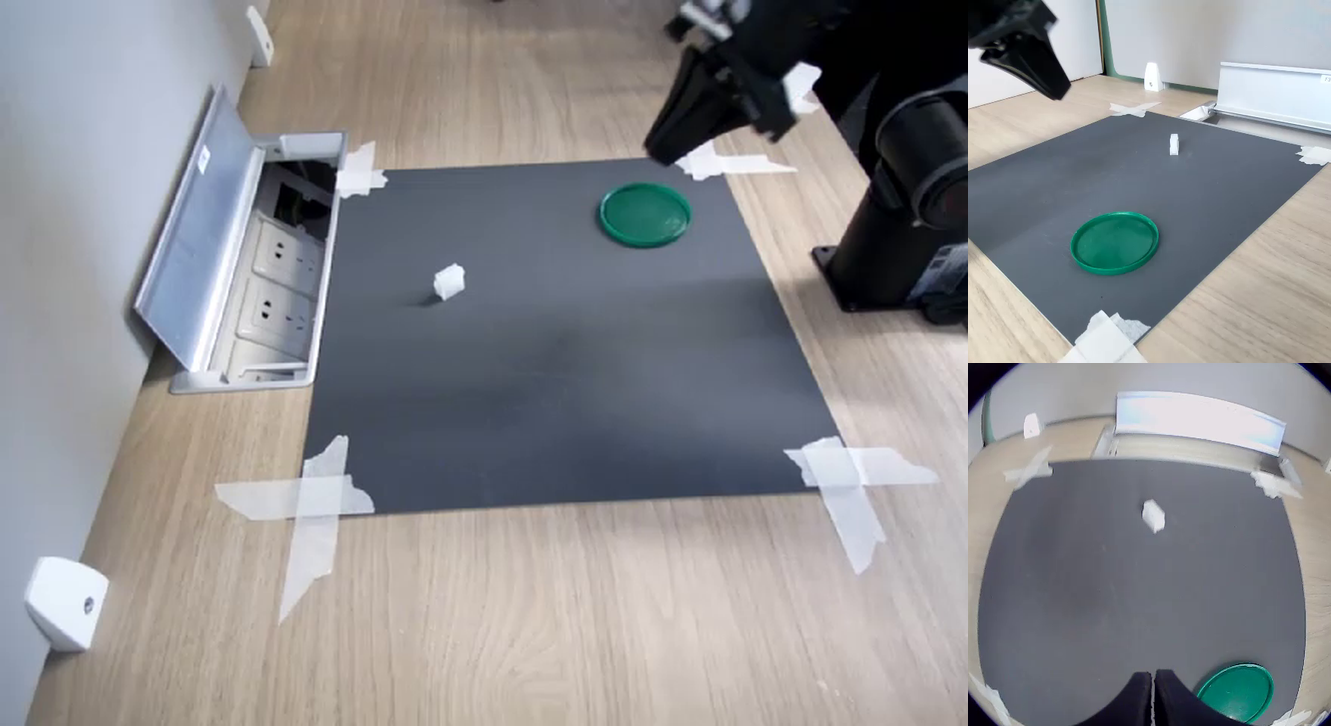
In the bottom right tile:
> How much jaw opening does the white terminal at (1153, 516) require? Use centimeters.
3.3cm
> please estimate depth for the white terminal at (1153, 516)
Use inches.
9.4in
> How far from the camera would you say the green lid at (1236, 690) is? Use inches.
6.9in
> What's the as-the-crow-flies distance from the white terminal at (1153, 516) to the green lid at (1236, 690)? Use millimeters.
196mm
